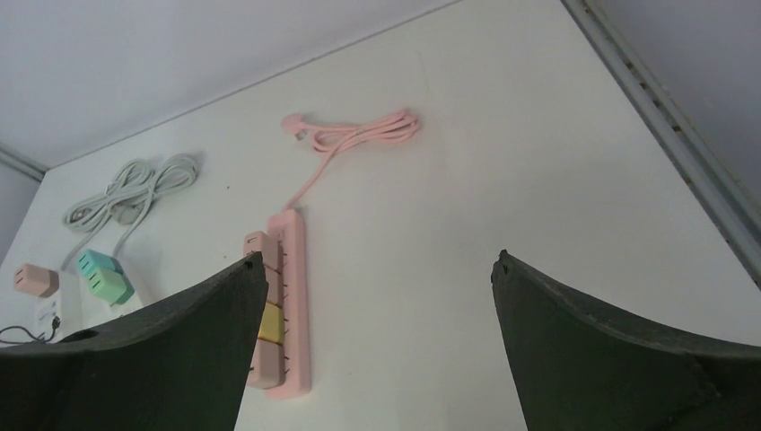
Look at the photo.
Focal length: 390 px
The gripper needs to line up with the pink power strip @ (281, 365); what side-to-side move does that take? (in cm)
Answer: left 10.4
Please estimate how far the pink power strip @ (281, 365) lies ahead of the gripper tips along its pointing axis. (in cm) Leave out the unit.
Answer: 4.9
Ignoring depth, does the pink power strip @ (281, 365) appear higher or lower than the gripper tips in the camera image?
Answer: lower
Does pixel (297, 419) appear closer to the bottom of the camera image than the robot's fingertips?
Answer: yes
